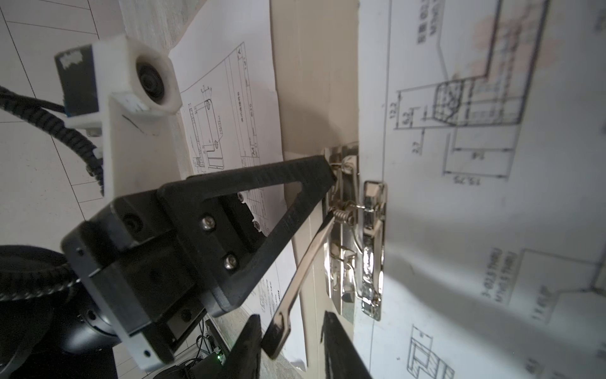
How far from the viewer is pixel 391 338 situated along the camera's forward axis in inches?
4.60

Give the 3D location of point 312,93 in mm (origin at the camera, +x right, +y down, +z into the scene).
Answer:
(11, -54, 113)

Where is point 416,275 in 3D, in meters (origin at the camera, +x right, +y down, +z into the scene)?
(0.056, 0.031, 0.097)

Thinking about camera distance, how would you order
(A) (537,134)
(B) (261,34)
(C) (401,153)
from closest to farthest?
(A) (537,134) < (C) (401,153) < (B) (261,34)

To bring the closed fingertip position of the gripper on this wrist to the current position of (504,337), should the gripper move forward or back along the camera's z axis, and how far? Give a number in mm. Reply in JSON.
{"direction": "back", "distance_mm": 18}

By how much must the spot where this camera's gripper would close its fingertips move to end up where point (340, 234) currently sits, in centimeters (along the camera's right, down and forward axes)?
(2.9, -3.3, 3.0)

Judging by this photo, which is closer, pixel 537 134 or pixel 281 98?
pixel 537 134

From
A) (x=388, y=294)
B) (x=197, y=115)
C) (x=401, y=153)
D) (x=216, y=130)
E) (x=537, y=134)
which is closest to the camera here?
(x=537, y=134)

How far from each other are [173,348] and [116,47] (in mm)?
147

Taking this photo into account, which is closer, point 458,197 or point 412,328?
point 458,197

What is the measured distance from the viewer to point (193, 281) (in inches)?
4.38

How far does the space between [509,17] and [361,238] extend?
0.291ft

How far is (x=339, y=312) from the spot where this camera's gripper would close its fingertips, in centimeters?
6.3

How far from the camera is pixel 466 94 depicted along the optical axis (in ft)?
0.221

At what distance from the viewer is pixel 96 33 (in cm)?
45.6

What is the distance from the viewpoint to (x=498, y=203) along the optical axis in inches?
2.68

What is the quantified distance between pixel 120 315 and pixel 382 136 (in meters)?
0.133

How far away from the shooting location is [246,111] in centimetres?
16.8

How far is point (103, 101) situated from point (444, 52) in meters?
0.158

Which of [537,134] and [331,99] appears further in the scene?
[331,99]

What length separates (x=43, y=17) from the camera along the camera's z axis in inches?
16.01

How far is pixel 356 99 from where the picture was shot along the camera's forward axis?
0.095 m

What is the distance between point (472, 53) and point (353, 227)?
0.078 meters

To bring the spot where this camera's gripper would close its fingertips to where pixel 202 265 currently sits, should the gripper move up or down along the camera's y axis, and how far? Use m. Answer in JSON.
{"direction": "up", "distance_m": 0.020}

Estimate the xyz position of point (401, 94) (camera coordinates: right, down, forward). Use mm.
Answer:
(42, -38, 81)

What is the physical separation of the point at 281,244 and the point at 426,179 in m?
0.074

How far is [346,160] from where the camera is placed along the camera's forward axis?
10.8cm
